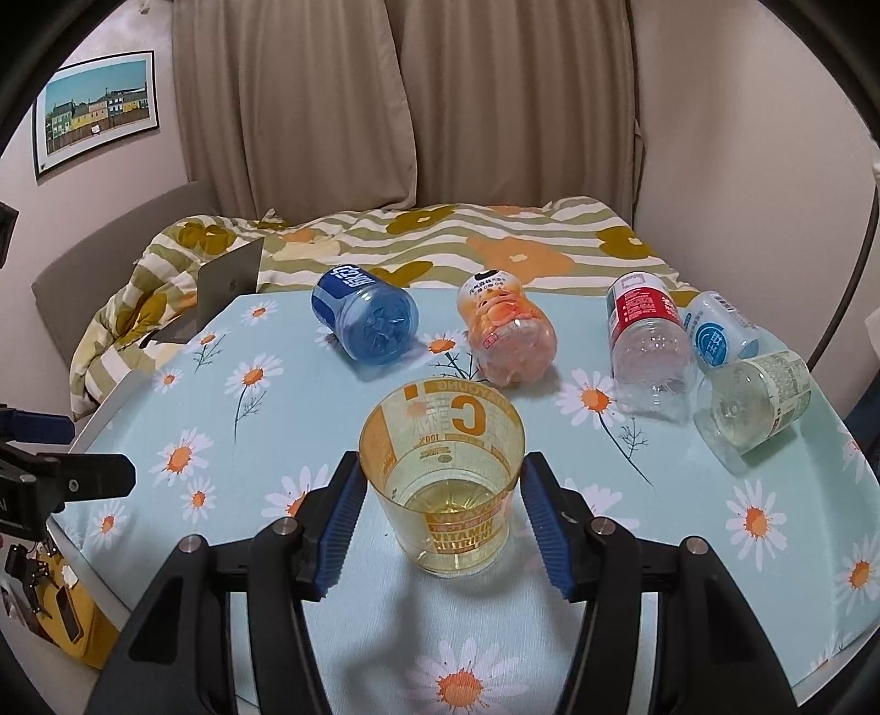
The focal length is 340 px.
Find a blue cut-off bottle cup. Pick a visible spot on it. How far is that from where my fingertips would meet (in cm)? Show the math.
Where the fingertips would meet: at (444, 468), depth ~ 12.9 cm
Blue cut-off bottle cup: at (366, 319), depth ~ 24.2 cm
Forward = object depth - fingertip depth = 24.2 - 12.9 = 11.3 cm
Right of the fingertips ~ -5.6 cm
Down from the fingertips ~ -7.7 cm
Total distance = sqrt(forward**2 + right**2 + down**2) = sqrt(11.3**2 + (-5.6)**2 + (-7.7)**2) = 14.8 cm
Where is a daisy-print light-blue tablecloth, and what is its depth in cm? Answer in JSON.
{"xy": [248, 418], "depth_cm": 23.7}
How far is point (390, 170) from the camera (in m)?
1.241
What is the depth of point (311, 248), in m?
1.008
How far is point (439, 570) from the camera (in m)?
0.141
